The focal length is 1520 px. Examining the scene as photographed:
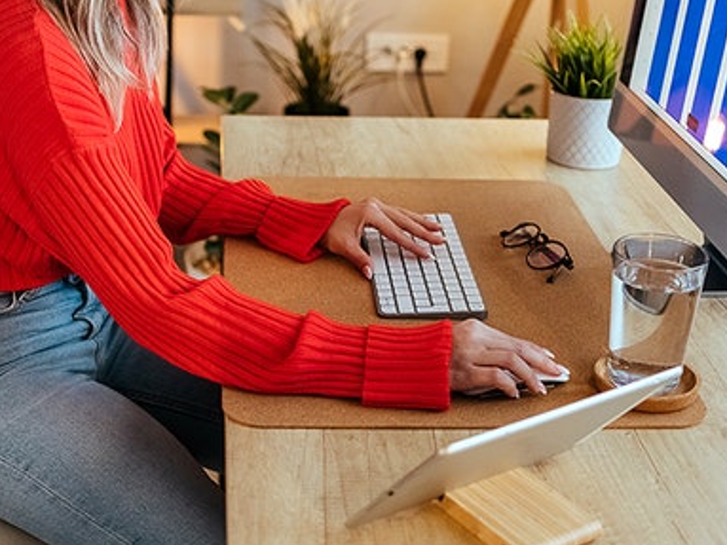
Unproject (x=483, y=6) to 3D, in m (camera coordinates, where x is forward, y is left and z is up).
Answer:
(3.58, -0.28, 0.63)

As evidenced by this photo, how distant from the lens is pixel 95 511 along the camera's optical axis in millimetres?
1442

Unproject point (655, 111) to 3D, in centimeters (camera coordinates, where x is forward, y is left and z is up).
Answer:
(175, -34, 19)

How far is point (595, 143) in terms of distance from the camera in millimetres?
1968

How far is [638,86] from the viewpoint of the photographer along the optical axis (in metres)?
1.82

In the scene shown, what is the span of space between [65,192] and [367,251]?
39 centimetres

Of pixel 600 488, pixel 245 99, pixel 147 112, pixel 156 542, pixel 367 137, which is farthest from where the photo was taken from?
pixel 245 99

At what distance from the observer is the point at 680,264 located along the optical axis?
1.37 meters

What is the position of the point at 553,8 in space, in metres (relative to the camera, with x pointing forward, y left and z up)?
(3.28, -0.41, 0.57)

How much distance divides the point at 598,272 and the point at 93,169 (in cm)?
55

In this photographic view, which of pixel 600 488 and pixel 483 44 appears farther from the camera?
pixel 483 44

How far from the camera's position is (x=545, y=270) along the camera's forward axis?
5.28 ft

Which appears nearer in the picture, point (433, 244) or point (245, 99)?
point (433, 244)

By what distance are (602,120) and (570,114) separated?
0.14 ft

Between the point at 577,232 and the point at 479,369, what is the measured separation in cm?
46

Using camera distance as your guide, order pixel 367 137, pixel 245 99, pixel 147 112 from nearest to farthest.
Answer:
pixel 147 112 → pixel 367 137 → pixel 245 99

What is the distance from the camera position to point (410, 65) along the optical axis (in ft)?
11.9

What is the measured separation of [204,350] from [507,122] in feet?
3.06

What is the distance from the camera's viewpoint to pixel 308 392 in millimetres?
1323

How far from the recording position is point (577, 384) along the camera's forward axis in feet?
4.42

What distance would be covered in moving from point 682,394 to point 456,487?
0.91ft

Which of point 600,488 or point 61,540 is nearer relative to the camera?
point 600,488

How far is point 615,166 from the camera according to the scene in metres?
1.99
